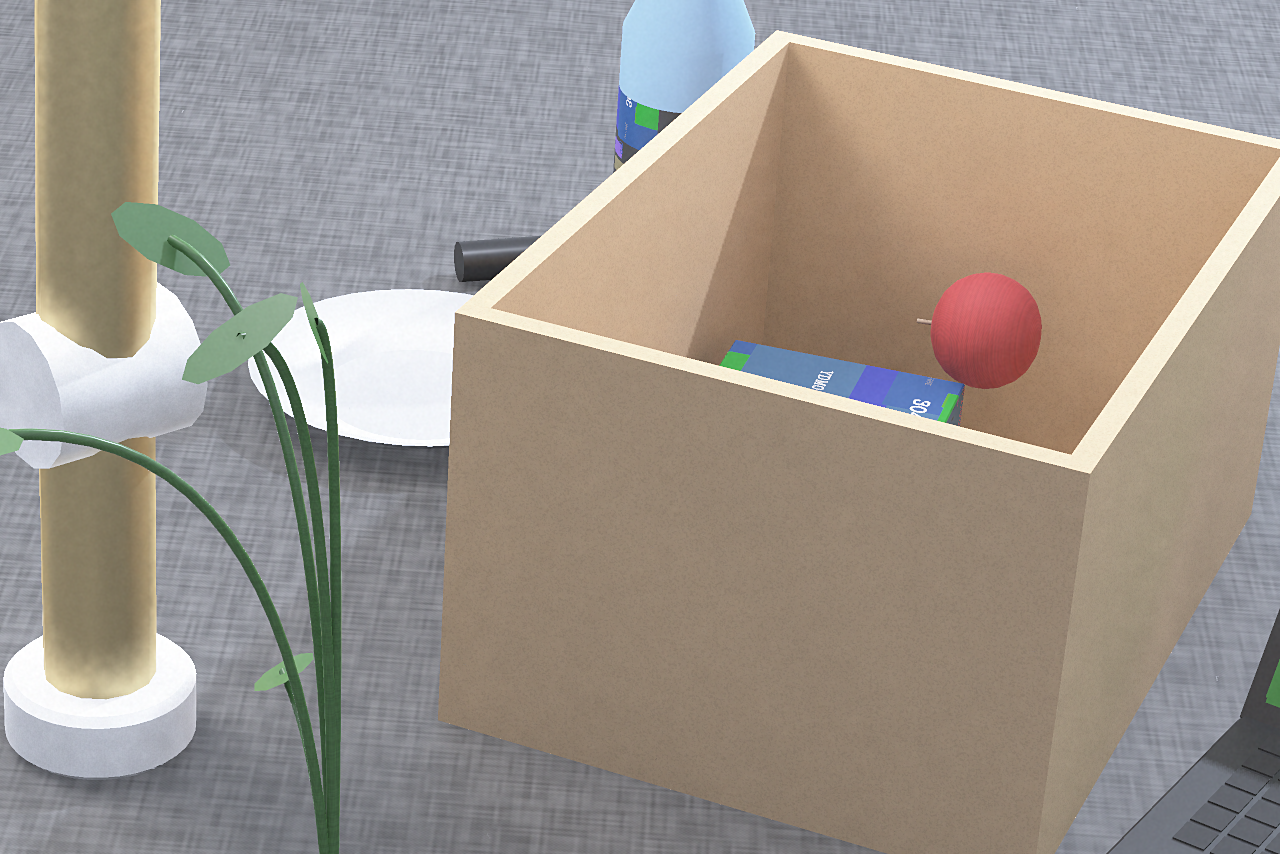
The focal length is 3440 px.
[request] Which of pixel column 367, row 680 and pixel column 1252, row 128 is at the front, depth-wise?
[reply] pixel column 367, row 680
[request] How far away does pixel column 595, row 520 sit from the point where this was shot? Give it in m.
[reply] 1.57
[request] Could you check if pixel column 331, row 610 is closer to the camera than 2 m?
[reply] yes
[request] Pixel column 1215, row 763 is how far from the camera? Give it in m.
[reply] 1.65
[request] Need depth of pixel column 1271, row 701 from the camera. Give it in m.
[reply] 1.68
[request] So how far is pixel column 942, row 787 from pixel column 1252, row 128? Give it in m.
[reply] 0.94
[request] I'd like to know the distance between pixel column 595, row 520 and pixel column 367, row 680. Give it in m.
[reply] 0.18
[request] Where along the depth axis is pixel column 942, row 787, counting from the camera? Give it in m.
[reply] 1.56
